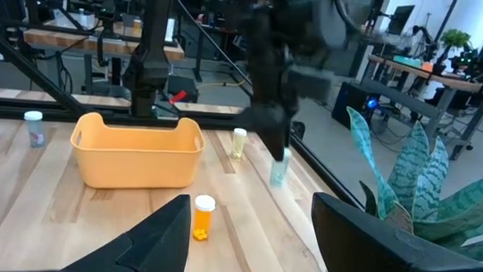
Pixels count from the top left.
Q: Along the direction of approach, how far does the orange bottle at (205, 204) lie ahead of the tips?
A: about 23.5 centimetres
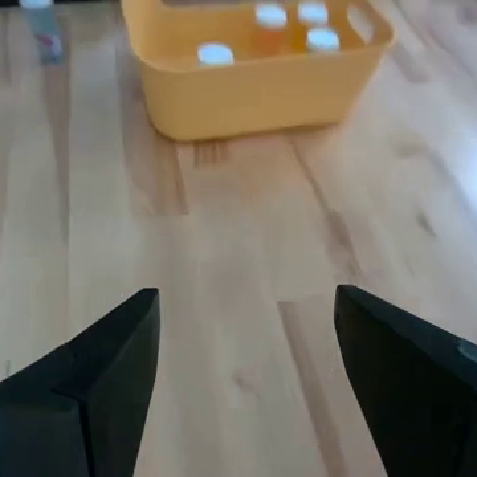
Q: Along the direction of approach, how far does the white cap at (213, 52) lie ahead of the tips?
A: about 26.1 centimetres
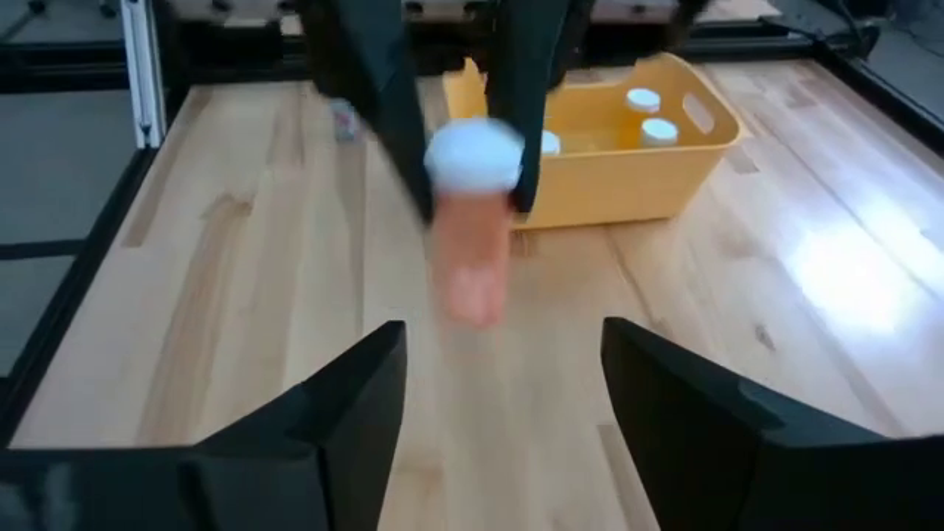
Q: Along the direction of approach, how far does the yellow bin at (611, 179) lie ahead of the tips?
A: about 22.7 centimetres
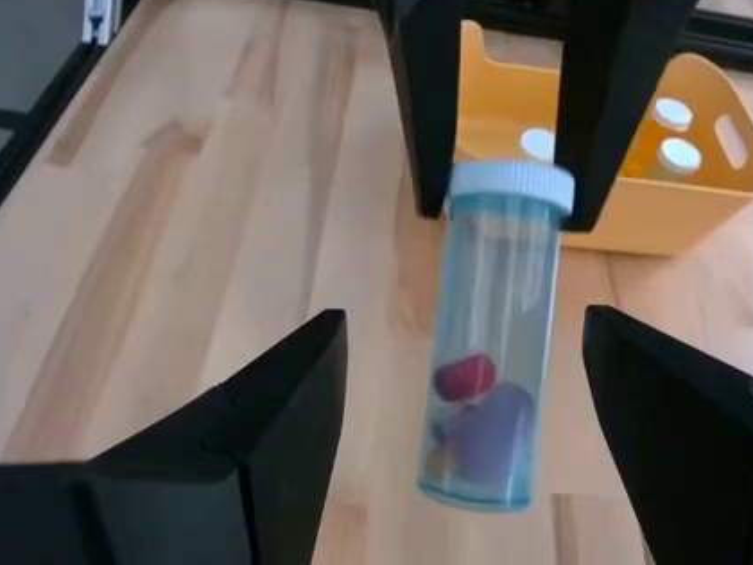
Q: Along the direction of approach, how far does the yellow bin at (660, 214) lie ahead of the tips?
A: about 22.5 centimetres
